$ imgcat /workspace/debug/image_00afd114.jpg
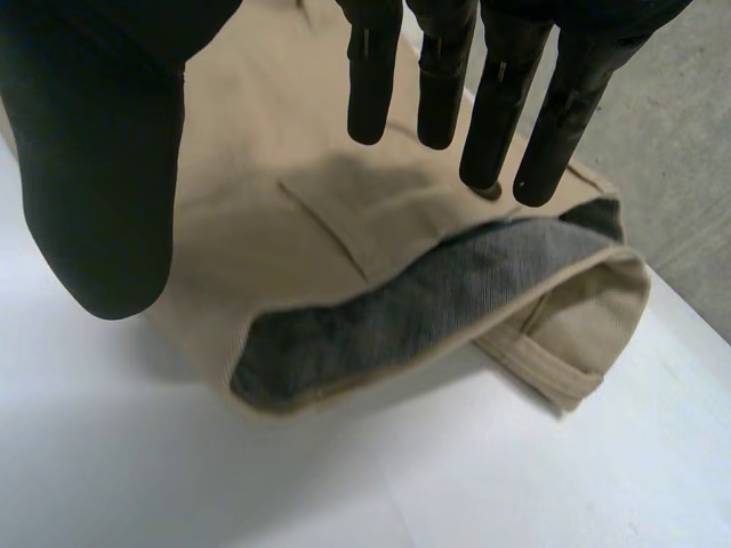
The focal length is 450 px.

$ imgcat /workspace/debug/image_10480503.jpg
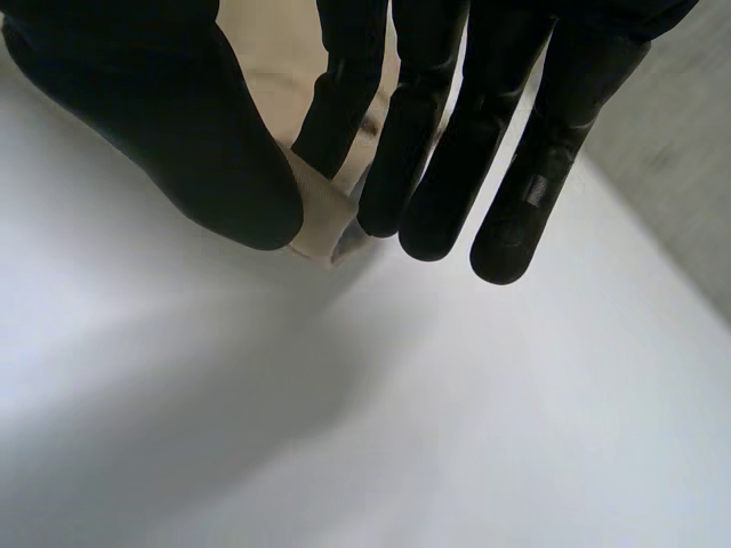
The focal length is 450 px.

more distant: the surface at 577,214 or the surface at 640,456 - The surface at 577,214.
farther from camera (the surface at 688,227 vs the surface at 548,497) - The surface at 688,227.
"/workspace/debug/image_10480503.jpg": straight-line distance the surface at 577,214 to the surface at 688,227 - 15.9 cm.
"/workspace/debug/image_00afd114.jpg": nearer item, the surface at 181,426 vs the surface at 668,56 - The surface at 181,426.
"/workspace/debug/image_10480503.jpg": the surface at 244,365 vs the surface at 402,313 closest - The surface at 244,365.
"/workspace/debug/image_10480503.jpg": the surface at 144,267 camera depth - 35.7 cm.
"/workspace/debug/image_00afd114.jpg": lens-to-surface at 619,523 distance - 29.3 cm.
